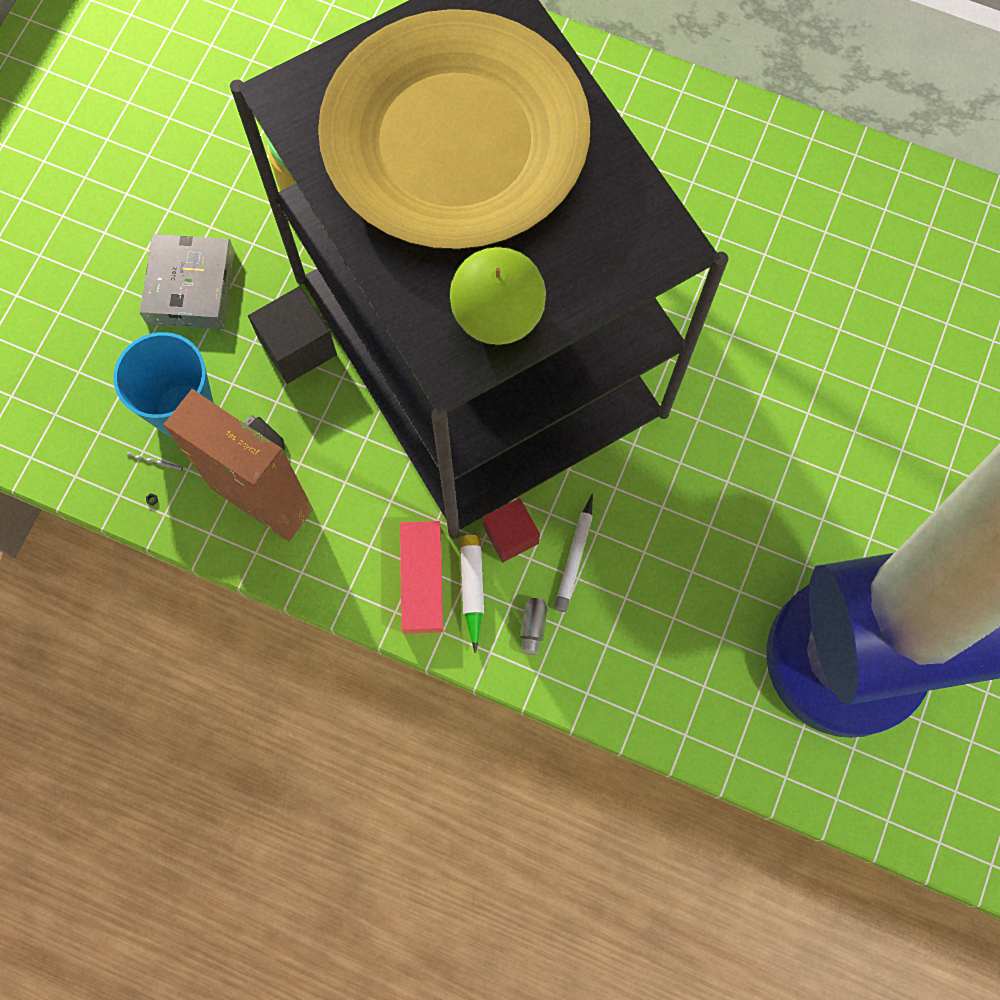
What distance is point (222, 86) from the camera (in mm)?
1292

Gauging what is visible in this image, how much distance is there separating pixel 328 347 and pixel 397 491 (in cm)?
15.0

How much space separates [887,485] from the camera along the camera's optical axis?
46.31 inches

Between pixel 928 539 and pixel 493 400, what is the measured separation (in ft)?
1.23

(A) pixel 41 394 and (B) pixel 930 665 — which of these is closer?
(B) pixel 930 665

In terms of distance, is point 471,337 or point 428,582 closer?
point 471,337

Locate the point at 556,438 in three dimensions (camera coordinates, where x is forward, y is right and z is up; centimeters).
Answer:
(118.2, 5.3, 5.7)

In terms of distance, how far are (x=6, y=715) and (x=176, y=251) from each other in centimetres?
84.8

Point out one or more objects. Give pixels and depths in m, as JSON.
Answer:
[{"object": "plug", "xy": [533, 625], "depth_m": 1.117}, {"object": "plate", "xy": [454, 128], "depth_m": 0.912}]

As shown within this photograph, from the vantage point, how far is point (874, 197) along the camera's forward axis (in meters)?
1.26

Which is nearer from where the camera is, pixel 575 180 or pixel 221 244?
pixel 575 180

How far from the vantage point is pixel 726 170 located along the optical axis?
4.157 feet

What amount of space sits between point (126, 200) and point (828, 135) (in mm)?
706

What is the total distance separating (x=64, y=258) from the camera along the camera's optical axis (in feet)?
4.06

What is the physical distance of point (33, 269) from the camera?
48.61 inches

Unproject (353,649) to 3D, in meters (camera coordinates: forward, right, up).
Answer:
(1.779, -0.206, -0.210)

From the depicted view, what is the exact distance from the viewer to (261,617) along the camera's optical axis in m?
1.79

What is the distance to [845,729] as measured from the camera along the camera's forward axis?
1.08 m
